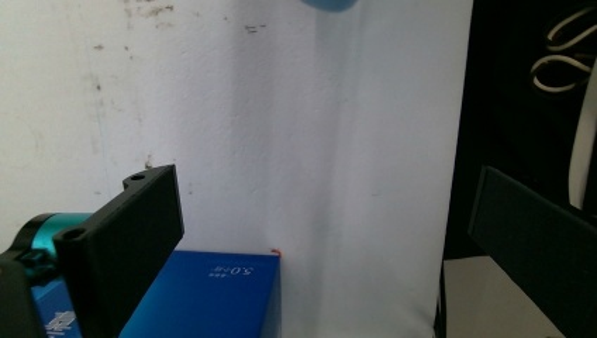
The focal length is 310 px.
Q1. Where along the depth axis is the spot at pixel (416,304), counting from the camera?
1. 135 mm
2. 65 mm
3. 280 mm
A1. 3

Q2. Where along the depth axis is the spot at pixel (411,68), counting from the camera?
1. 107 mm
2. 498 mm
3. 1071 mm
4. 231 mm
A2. 4

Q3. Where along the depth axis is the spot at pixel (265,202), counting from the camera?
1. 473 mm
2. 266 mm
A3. 2

